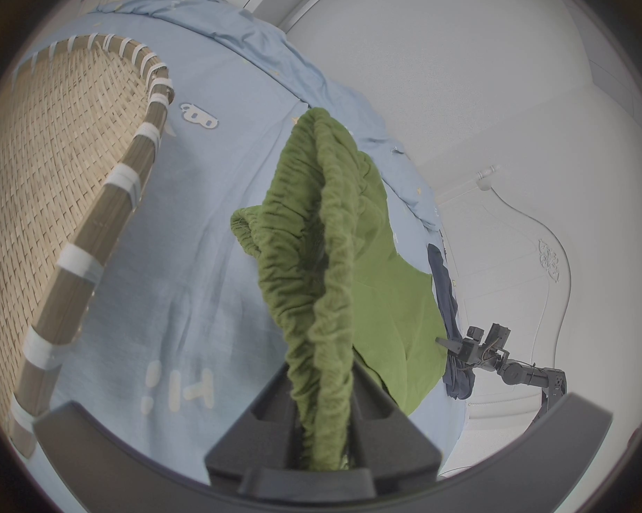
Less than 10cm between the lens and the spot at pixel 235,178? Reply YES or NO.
NO
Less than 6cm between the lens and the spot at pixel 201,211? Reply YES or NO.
NO
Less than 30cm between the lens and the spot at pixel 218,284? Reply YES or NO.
YES
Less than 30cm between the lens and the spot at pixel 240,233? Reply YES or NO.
YES
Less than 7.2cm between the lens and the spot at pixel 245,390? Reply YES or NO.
NO
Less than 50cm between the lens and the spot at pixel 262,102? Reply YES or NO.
YES
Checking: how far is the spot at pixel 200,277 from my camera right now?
11.0cm
